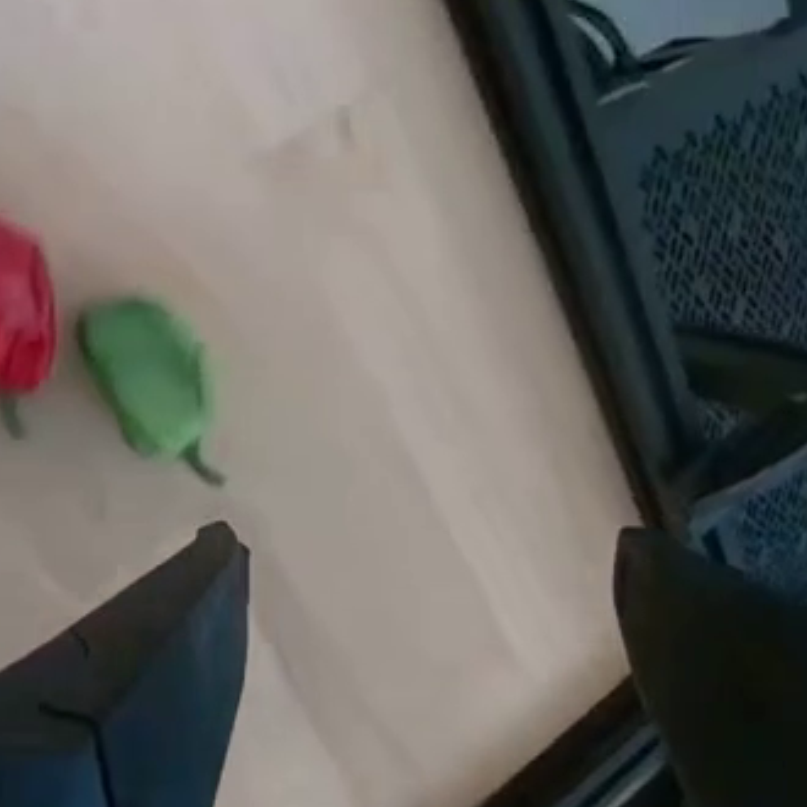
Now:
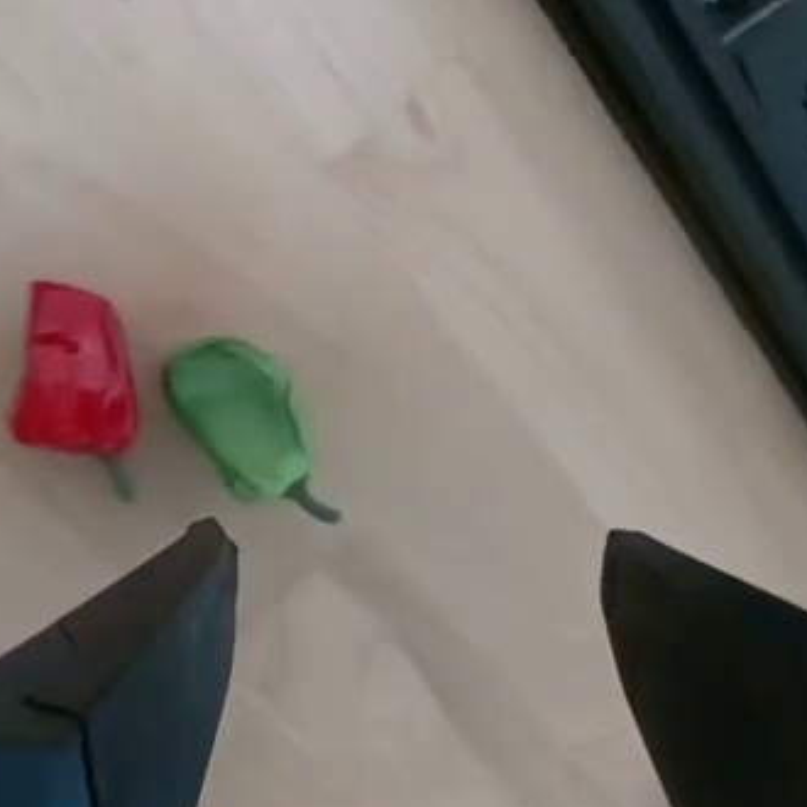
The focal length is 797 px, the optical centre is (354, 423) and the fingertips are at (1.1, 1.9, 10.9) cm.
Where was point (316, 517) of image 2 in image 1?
[202, 478]
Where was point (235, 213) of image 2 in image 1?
[170, 183]
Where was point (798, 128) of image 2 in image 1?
[634, 201]
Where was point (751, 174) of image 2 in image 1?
[599, 233]
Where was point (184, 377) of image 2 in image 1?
[101, 331]
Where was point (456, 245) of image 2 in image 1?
[360, 251]
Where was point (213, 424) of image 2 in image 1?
[124, 379]
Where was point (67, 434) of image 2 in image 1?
out of view
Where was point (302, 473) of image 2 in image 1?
[196, 436]
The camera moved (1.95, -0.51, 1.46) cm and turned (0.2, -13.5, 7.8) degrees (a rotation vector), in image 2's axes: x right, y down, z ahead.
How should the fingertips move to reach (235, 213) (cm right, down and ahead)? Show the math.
Same point in image 1: (170, 183)
Lens distortion: small
Corrected for the turn = (170, 183) rotated by (-0.2, 13.5, -7.8) degrees = (331, 207)
Parallax in x = 331 - 235 = 96 px
Pixels from centre = 331 - 354 = -23 px
Depth = (focal length · move right - pixels from centre · move ahead) / parallax = (797 · 1.95 - (-23) · 1.46) / 96 = (1554.15 - (-33.58)) / 96 = 1587.73 / 96 = 16.5 cm
Right of the camera = (x - centre x) · depth / focal length = (235 - 354) · 16.5 / 797 = -2.5 cm
Down from the camera = (y - centre y) · depth / focal length = (213 - 423) · 16.5 / 797 = -4.3 cm
From the fingertips = (right, down, depth) - fingertips = (-2.5, -4.3, 16.5) - (1.1, 1.9, 10.9) = (-3.6, -6.2, 5.6) cm
Between the fingers? no
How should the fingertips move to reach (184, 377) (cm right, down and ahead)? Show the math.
Same point in image 1: (101, 331)
Lens distortion: small
Corrected for the turn = (101, 331) rotated by (-0.2, 13.5, -7.8) degrees = (287, 359)
Parallax in x = 287 - 184 = 103 px
Pixels from centre = 287 - 354 = -67 px
Depth = (focal length · move right - pixels from centre · move ahead) / parallax = (797 · 1.95 - (-67) · 1.46) / 103 = (1554.15 - (-97.82)) / 103 = 1651.97 / 103 = 16.0 cm
Right of the camera = (x - centre x) · depth / focal length = (184 - 354) · 16.0 / 797 = -3.4 cm
Down from the camera = (y - centre y) · depth / focal length = (377 - 423) · 16.0 / 797 = -0.9 cm
From the fingertips = (right, down, depth) - fingertips = (-3.4, -0.9, 16.0) - (1.1, 1.9, 10.9) = (-4.5, -2.8, 5.1) cm
Between the fingers? no
